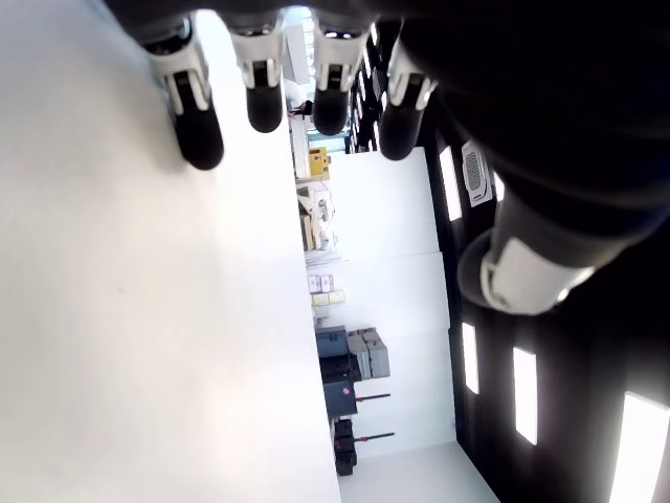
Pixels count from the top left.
Operator: please estimate depth for the point at 9,116
Tell me briefly.
Robot: 49 millimetres.
